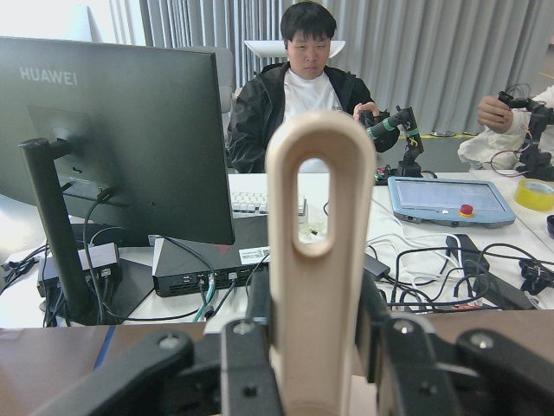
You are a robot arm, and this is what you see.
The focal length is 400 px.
1. I'm wondering how far the spot at 74,367 is from the spot at 144,396. Give it in cm. Format: JSON
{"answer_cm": 57.7}
2. How much depth separates the spot at 514,241 from the spot at 533,144, in cm? Format: JSON
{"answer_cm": 41.5}
3. If I drew a straight line from the spot at 394,250 to the spot at 44,72, how long would it be, in cm? Format: JSON
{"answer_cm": 76.9}
4. Depth to the spot at 386,172, please. Give it in cm. Format: JSON
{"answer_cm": 131.5}
5. What is the distance between the camera and the spot at 144,396, in cm? Format: JSON
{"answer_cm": 9.1}
6. What distance is the spot at 44,72 from the camera at, in cm? Format: JSON
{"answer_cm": 61.0}
7. How far into the scene is the spot at 394,250, counting from the camera, in cm? Format: JSON
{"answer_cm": 93.5}
